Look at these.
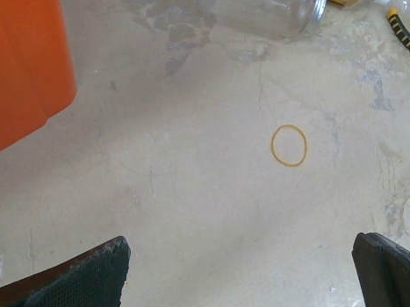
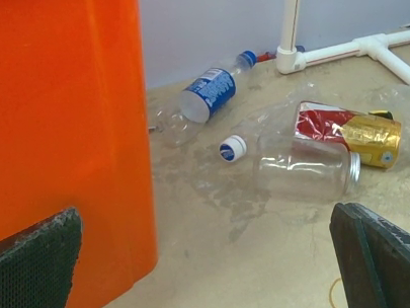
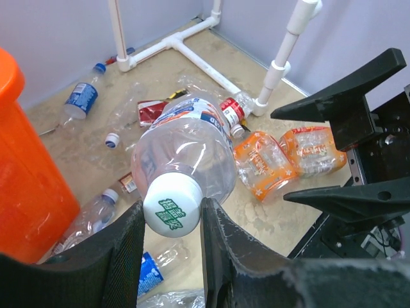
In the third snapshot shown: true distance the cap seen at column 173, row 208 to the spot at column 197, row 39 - 88.6 centimetres
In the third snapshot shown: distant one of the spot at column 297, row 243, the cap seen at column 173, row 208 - The spot at column 297, row 243
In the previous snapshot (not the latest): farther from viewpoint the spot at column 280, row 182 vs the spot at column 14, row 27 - The spot at column 280, row 182
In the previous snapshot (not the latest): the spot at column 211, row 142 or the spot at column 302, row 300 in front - The spot at column 302, row 300
